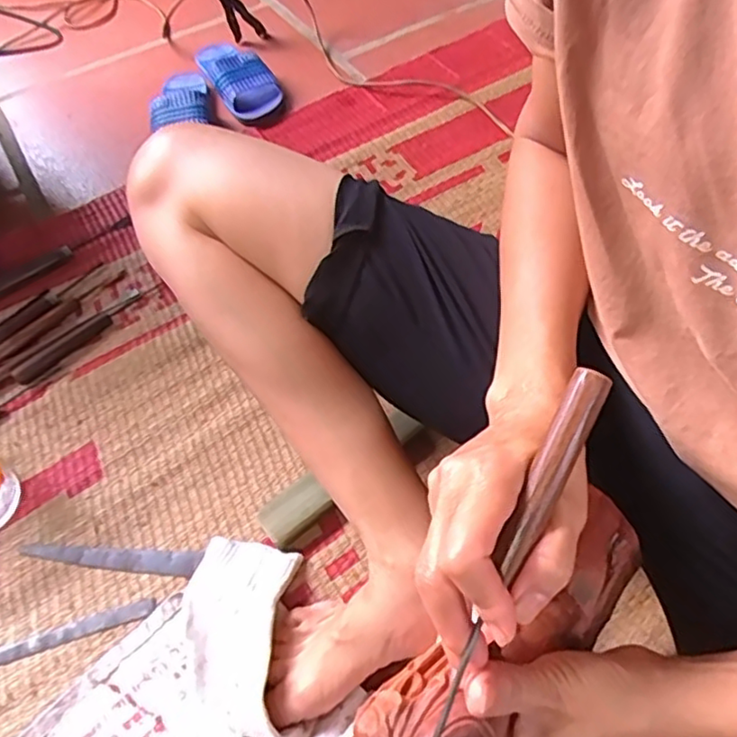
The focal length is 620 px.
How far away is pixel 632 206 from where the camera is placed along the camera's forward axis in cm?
27.6

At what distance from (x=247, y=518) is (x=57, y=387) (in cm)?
27.2

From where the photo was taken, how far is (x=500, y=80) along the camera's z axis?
3.080ft

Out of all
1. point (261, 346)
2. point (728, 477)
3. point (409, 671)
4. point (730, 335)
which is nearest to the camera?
point (730, 335)

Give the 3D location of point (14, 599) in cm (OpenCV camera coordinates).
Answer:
(-30.8, 20.0, 57.9)

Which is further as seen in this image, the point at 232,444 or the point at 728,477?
the point at 232,444

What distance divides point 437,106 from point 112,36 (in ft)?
2.16

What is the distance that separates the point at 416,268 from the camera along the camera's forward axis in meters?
0.45

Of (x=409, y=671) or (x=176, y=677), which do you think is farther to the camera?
(x=176, y=677)

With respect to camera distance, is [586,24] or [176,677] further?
[176,677]

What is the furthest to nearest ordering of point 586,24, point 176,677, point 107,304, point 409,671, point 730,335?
point 107,304 > point 176,677 > point 409,671 > point 730,335 > point 586,24

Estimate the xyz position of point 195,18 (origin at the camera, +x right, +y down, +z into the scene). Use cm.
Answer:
(-31.3, -63.5, 110.5)

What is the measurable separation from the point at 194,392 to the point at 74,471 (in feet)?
0.44

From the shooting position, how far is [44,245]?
803 millimetres

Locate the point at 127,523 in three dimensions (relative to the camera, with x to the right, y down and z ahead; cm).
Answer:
(-22.4, 14.3, 60.9)

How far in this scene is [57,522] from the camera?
0.61 meters

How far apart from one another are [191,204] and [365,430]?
0.21 meters

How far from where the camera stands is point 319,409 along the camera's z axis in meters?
0.47

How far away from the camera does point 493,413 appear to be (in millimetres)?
359

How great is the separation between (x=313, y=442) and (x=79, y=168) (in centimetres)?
66.4

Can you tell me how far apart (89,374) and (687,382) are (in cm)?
60.8

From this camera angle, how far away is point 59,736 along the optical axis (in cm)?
51.1

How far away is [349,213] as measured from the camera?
0.45 meters
